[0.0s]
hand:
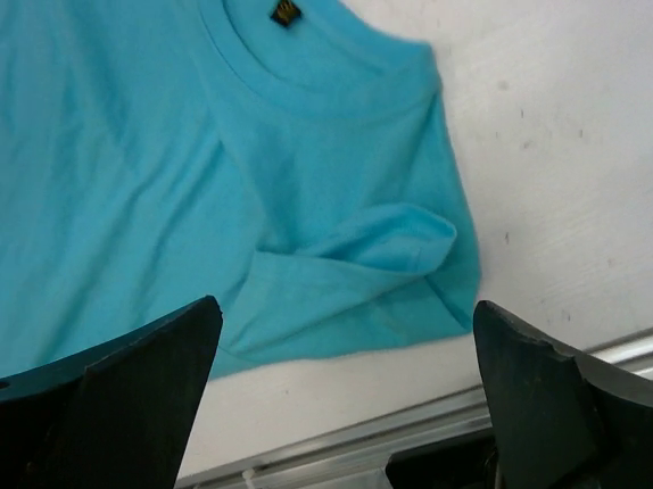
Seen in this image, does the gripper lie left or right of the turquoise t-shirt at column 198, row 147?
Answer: right
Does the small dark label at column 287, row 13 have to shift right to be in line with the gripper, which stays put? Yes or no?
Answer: yes
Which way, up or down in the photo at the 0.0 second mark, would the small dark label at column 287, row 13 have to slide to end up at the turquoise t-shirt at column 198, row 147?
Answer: down
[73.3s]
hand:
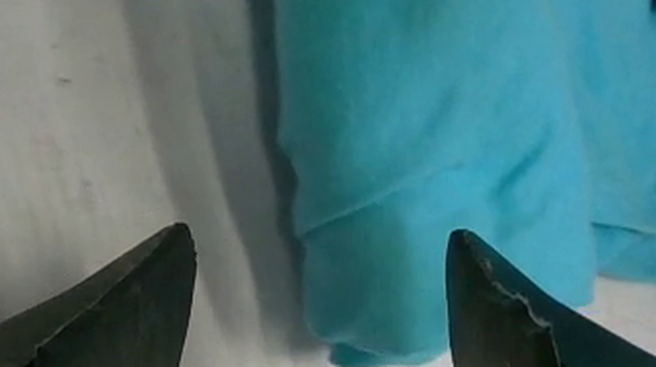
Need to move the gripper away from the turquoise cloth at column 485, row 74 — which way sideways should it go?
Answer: left
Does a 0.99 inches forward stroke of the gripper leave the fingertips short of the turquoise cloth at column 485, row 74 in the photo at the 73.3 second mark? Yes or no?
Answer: yes
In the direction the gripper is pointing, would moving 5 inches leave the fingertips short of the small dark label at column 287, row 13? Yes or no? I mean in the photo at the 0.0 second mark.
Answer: yes
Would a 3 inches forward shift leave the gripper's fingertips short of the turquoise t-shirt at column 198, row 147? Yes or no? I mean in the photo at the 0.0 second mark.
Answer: yes
